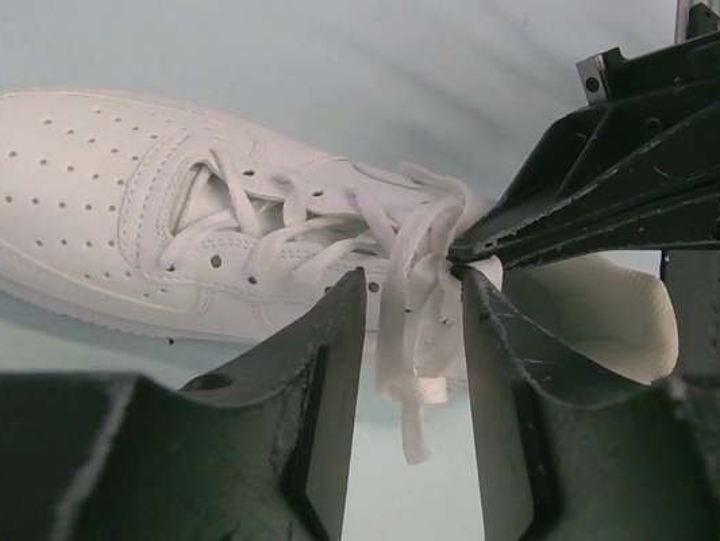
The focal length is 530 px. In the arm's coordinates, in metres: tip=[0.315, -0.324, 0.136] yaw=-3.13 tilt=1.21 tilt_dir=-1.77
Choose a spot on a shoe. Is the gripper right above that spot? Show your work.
Shoe: pixel (157, 217)
Where the gripper would land: (390, 289)
Gap right in the image ≈ -0.066 m
Gap up in the image ≈ 0.025 m
Image right, in the arm's axes = (cos(yaw), sin(yaw)) = (cos(-3.13), sin(-3.13)) = (-1.000, -0.012)
Image up, in the arm's axes = (-sin(yaw), cos(yaw)) = (0.012, -1.000)
Move = gap right * image right + gap up * image up = -0.066 * (-1.000, -0.012) + 0.025 * (0.012, -1.000) = (0.066, -0.024) m
Goal = tip + move = (0.315, -0.324) + (0.066, -0.024) = (0.381, -0.348) m
Length of the move = sqrt(0.066^2 + (-0.024)^2) = 0.070 m
Lined up (within 0.02 m)? 0.070 >= 0.02, so no
